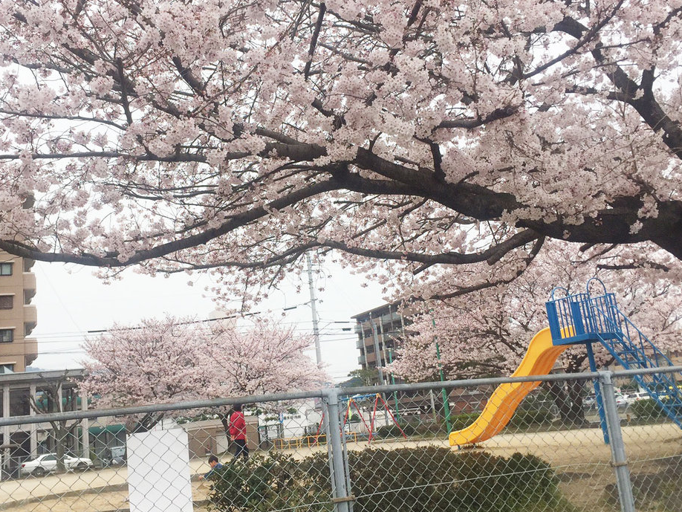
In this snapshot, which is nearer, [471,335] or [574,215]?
[574,215]

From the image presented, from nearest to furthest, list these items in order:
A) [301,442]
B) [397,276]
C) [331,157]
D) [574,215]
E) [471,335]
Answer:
[301,442] → [331,157] → [574,215] → [397,276] → [471,335]

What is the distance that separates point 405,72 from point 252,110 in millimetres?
1408

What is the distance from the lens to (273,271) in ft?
31.8

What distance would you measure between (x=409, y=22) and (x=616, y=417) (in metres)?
3.20

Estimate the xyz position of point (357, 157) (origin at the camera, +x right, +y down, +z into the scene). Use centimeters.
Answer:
(14, -85, 584)

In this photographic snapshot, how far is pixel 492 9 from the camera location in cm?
565

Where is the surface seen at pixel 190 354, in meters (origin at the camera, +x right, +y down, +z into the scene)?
(-6.72, 4.37, 29.74)

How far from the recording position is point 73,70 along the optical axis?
510cm

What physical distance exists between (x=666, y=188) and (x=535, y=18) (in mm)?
3259

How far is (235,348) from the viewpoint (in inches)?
1154

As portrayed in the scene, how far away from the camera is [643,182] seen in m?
7.32

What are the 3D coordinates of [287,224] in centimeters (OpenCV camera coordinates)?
(-65, -38, 811)

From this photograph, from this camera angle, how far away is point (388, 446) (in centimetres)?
794

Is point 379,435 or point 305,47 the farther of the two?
point 379,435

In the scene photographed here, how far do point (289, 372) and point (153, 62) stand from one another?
26.4m

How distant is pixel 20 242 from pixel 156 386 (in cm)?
2435

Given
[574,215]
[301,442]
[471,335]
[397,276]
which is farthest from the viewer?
[471,335]

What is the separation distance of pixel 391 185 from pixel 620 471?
3548mm

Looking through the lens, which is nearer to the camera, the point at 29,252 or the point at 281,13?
the point at 29,252

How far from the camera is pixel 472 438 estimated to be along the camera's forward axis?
37.3ft

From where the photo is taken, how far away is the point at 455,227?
406 inches

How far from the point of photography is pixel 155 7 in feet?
14.4
